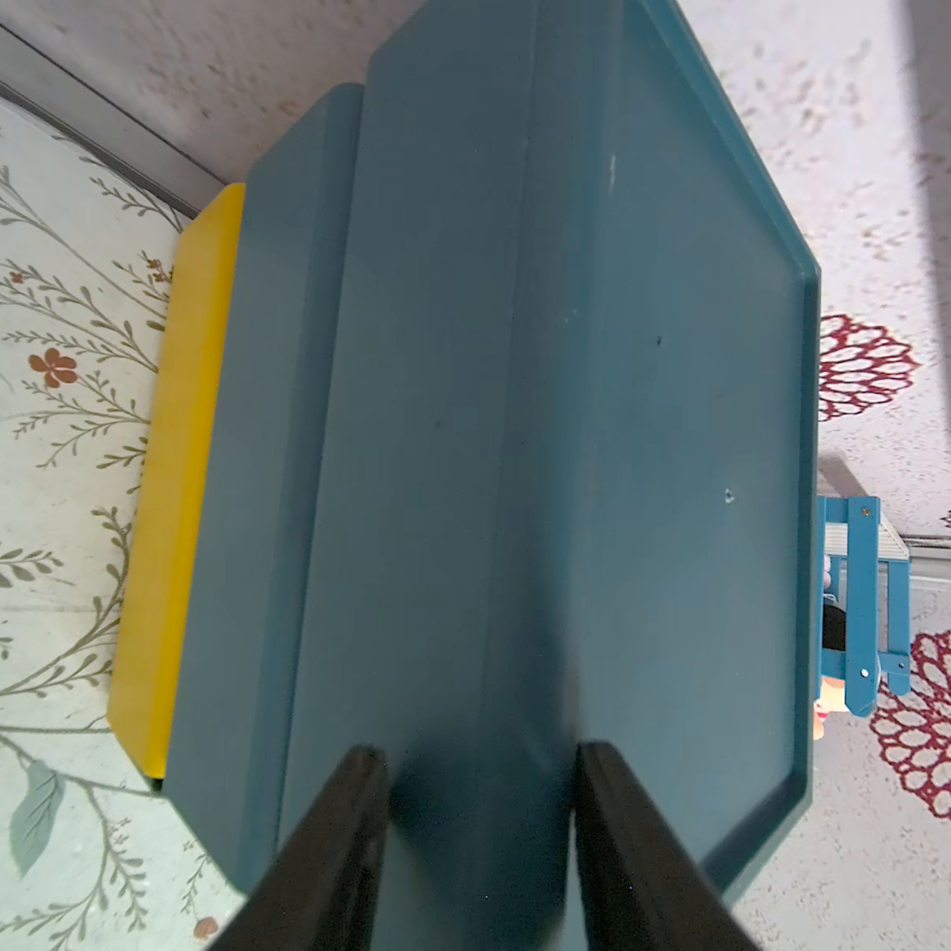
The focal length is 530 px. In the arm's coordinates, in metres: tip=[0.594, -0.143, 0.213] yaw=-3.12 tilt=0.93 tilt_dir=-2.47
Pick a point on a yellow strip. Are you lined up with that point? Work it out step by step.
Yellow strip: at (147, 668)
Where the gripper would land if lowered straight down: (155, 605)
Error right in the image ≈ -0.017 m
Error up in the image ≈ -0.011 m
Image right, in the arm's axes = (cos(yaw), sin(yaw)) = (cos(-3.12), sin(-3.12)) = (-1.000, -0.022)
Image up, in the arm's axes = (-sin(yaw), cos(yaw)) = (0.022, -1.000)
Move = error right × image right + error up × image up = -0.017 × (-1.000, -0.022) + (-0.011) × (0.022, -1.000) = (0.017, 0.011) m
Target = tip + move = (0.594, -0.143) + (0.017, 0.011) = (0.611, -0.132) m
Length of the move = √(0.017² + 0.011²) = 0.02025 m
Lined up (within 0.02 m)? 0.02025 ≥ 0.02, so no
